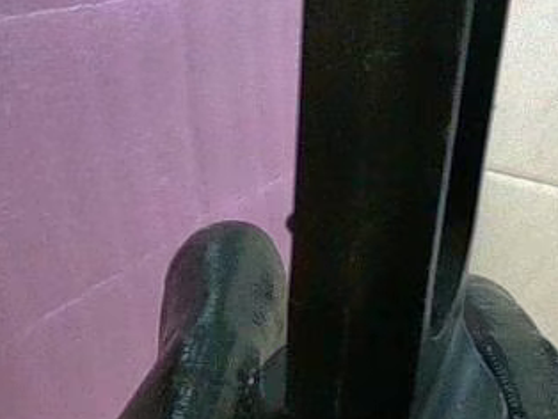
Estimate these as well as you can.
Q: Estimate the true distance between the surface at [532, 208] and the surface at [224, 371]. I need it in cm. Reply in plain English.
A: Measured point to point, the surface at [532, 208] and the surface at [224, 371] are 78.1 centimetres apart.
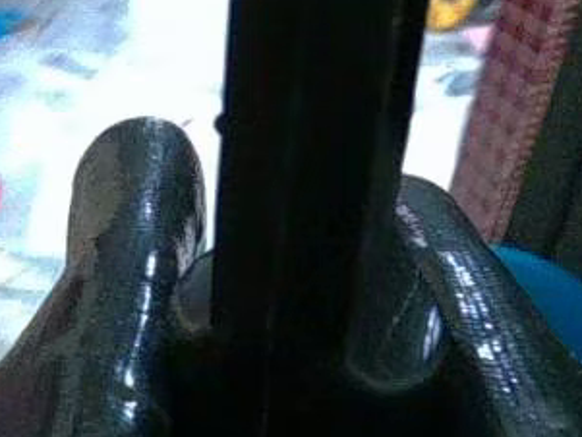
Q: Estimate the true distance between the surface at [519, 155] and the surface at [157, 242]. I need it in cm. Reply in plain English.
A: Measured point to point, the surface at [519, 155] and the surface at [157, 242] are 126.1 centimetres apart.
